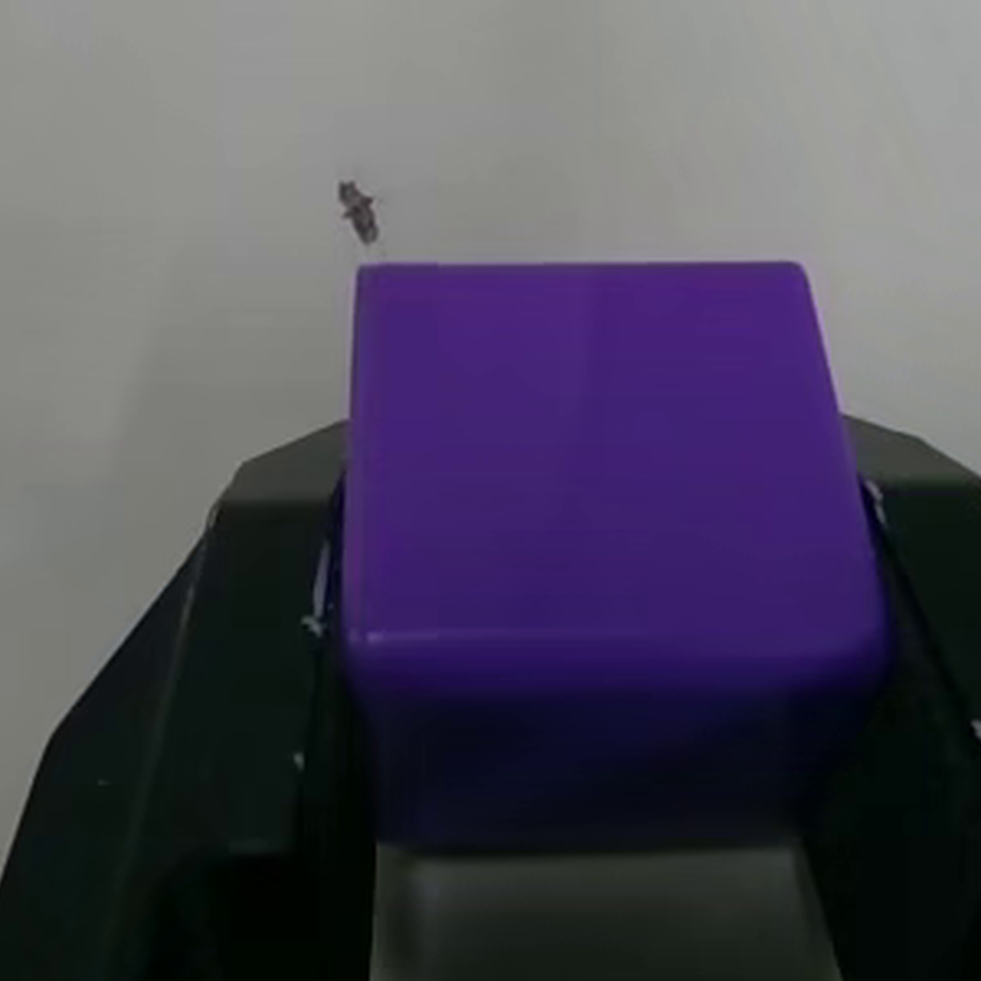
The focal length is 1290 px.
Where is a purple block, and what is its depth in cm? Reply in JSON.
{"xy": [616, 629], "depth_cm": 6.6}
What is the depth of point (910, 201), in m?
0.121
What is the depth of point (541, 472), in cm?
7.2
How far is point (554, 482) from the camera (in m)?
0.071
